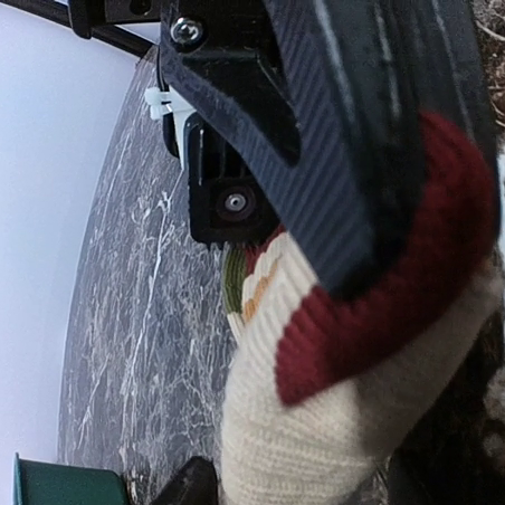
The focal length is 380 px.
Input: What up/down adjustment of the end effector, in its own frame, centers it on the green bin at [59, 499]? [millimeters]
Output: down: 134
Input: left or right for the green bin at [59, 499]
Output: left
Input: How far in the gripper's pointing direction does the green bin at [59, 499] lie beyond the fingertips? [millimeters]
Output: 50
